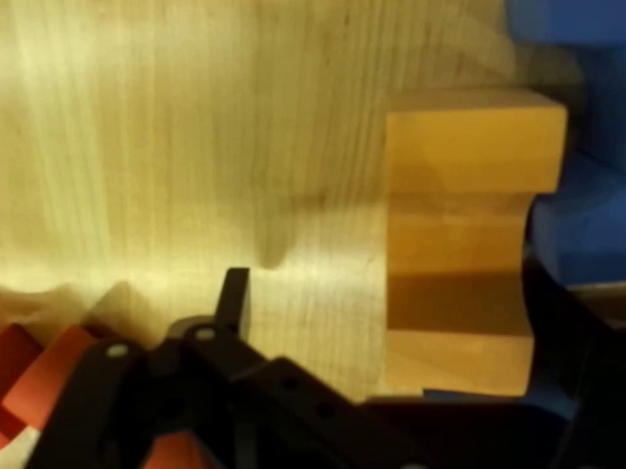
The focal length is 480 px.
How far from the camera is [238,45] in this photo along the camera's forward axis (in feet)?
0.487

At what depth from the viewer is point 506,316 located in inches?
4.97

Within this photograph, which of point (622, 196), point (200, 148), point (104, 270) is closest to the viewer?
point (622, 196)

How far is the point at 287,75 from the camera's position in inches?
5.91

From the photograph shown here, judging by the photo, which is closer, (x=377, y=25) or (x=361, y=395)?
(x=377, y=25)

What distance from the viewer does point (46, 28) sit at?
0.153 metres

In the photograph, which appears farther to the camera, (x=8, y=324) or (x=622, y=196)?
(x=8, y=324)

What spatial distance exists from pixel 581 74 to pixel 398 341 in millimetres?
92

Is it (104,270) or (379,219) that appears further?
(104,270)

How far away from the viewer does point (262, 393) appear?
8.6cm

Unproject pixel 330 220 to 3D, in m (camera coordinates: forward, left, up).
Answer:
(0.168, -0.006, 0.005)

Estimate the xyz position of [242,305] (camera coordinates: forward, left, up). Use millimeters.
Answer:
(130, 19, -19)

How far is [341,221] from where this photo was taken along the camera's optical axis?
16.7cm

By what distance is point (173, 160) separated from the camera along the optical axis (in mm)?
166

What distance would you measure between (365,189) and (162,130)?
7.2 centimetres

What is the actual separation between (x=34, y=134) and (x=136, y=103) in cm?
4.2

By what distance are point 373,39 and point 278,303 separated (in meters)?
0.099

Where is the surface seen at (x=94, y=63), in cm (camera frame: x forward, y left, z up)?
(15.6, 7.2, 5.7)

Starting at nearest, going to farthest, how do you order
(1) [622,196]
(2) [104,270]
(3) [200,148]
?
(1) [622,196] < (3) [200,148] < (2) [104,270]

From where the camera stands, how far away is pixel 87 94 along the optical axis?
160mm

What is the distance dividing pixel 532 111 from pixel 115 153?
0.133 m

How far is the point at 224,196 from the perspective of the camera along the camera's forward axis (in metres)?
0.169

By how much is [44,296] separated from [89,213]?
4.7cm
